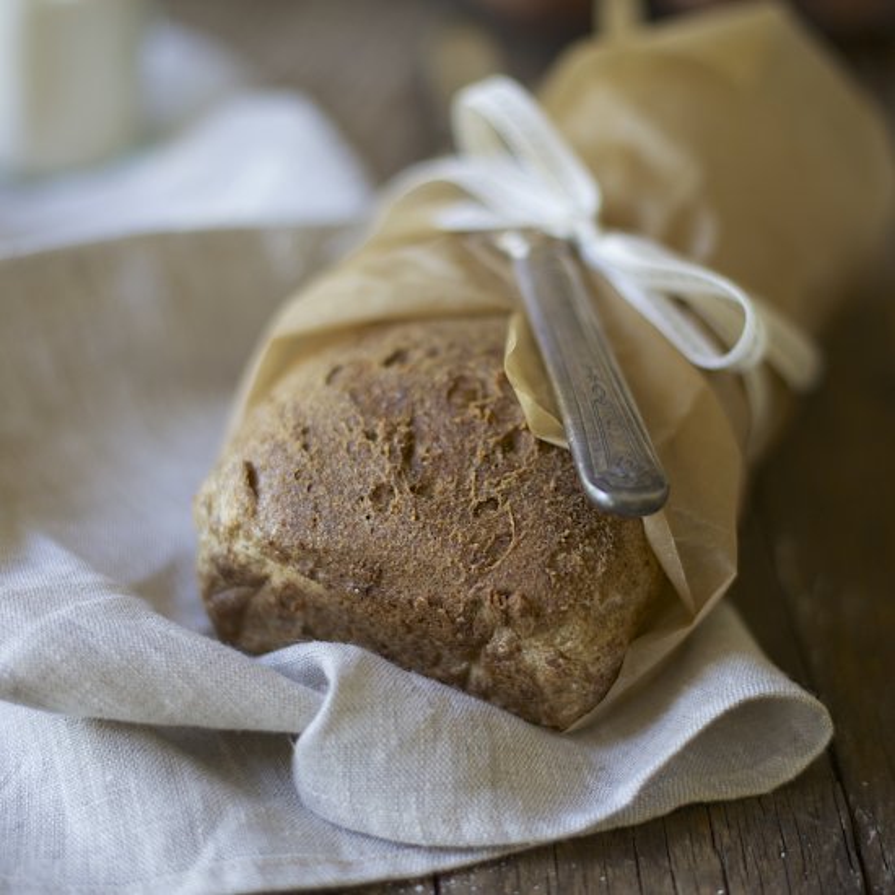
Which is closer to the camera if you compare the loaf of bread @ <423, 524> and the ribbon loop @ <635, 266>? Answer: the loaf of bread
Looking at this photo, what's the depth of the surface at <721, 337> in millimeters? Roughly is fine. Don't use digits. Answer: five hundred forty-one millimetres
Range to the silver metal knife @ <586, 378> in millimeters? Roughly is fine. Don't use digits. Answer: four hundred eighty-one millimetres
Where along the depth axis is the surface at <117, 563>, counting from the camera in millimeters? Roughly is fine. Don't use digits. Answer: five hundred twenty-five millimetres
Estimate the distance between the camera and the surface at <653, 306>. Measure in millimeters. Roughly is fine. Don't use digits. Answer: five hundred thirty millimetres
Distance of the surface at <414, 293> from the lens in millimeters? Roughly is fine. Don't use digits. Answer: five hundred twenty-six millimetres
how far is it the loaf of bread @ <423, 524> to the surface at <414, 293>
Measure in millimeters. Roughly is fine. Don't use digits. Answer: eighty-three millimetres
